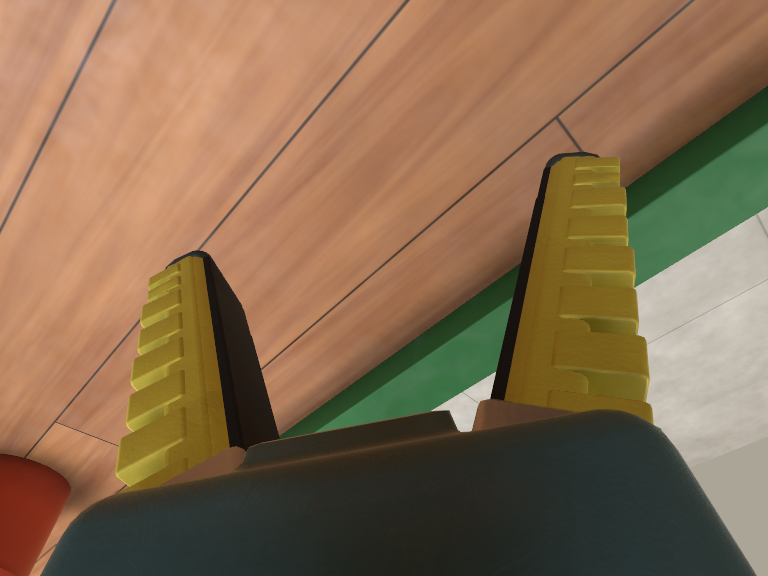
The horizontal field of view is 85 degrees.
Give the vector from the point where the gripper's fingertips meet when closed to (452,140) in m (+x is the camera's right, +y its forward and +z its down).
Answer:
(0.054, 0.179, -0.097)

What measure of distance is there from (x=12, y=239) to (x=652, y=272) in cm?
54.9

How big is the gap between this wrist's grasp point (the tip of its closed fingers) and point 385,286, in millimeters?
264

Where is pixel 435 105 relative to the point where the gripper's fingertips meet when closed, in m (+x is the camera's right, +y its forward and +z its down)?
(0.039, 0.164, -0.117)

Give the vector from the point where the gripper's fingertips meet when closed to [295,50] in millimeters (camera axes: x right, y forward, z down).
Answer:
(-57, 140, -143)

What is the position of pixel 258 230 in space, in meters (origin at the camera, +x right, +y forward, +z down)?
(-0.108, 0.362, -0.050)

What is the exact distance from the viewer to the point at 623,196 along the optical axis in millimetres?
96

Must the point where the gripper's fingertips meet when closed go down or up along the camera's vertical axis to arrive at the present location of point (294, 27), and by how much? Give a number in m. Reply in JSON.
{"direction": "up", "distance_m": 0.154}

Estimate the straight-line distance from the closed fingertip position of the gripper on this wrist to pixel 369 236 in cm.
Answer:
23.1

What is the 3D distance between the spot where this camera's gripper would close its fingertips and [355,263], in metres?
0.247

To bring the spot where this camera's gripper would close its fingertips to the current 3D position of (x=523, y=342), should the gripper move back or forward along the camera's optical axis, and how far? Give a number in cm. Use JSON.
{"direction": "back", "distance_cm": 6.7}

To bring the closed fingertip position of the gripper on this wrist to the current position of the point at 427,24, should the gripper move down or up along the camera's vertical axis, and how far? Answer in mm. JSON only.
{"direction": "up", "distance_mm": 156}

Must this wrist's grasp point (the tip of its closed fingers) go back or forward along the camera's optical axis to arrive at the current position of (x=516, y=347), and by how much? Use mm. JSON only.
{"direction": "back", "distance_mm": 66}

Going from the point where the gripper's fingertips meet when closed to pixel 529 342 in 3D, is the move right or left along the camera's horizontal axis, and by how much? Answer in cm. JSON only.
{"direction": "right", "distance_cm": 2.7}

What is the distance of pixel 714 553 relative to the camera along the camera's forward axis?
0.116 ft

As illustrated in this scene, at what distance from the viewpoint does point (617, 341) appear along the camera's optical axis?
6.6 cm

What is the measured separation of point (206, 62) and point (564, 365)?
310 mm

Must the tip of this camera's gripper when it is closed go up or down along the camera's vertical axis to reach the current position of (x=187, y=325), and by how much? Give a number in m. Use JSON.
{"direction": "down", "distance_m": 0.024}

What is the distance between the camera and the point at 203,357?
93 mm

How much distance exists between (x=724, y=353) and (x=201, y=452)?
220.3 cm
